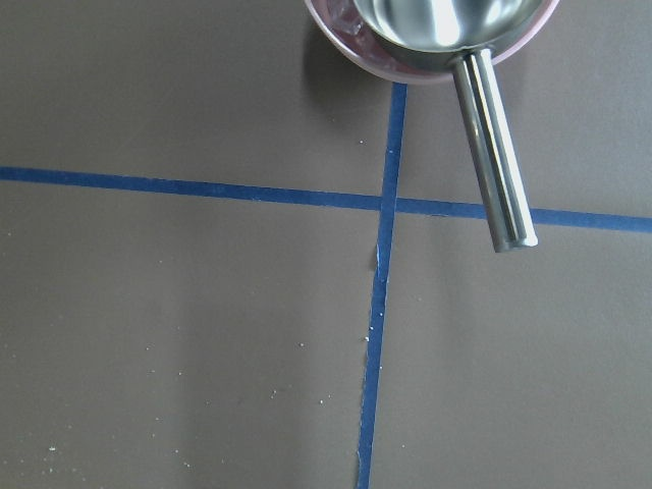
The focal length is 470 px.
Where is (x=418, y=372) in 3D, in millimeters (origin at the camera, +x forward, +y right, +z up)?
(333, 65, -92)

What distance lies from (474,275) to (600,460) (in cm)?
15.8

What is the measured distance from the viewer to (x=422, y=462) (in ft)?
1.102

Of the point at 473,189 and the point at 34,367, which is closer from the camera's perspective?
the point at 473,189

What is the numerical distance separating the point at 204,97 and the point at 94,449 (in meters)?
0.273

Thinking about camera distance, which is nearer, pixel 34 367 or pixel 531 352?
pixel 531 352

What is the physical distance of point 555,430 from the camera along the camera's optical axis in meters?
0.329

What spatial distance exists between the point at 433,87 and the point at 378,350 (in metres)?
0.188

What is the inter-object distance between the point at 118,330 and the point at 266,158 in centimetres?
16.6

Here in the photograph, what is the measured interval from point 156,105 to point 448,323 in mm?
259

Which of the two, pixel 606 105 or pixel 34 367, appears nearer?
pixel 606 105

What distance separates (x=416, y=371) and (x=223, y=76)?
0.249 meters

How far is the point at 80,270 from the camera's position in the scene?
1.130 feet

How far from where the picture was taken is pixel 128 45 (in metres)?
0.334

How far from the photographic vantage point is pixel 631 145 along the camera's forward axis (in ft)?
1.042

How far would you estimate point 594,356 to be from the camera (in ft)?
1.068

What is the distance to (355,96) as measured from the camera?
0.327m

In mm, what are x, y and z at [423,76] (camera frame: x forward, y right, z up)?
(257, 53, 91)

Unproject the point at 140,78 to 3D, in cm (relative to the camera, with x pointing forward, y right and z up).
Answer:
(33.5, -13.3, 11.7)

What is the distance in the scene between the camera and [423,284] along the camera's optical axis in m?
0.330

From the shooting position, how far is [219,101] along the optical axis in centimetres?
33.2
